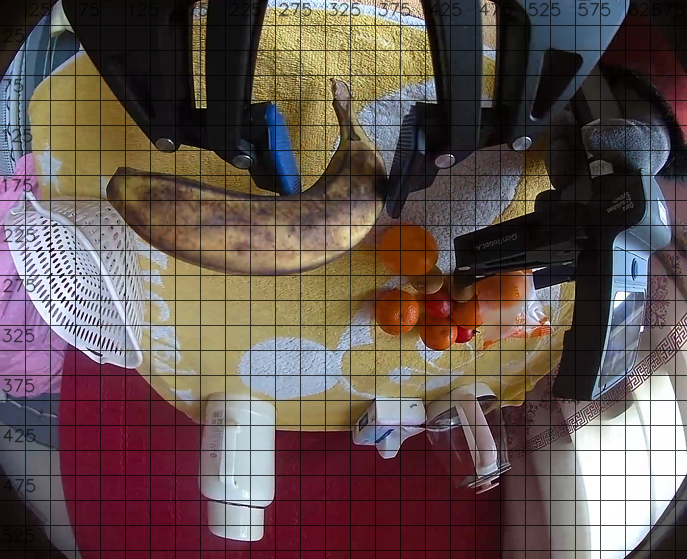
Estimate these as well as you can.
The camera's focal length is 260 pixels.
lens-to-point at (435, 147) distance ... 2.9 inches
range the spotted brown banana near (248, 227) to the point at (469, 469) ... 19.1 inches
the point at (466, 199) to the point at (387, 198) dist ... 4.4 inches
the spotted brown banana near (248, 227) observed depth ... 3.0 inches
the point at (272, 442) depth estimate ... 14.1 inches
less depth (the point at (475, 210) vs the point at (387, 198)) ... the point at (387, 198)
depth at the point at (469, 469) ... 12.8 inches
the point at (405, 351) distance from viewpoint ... 12.2 inches
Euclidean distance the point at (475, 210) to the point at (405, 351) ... 7.5 inches
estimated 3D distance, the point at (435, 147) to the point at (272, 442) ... 17.6 inches
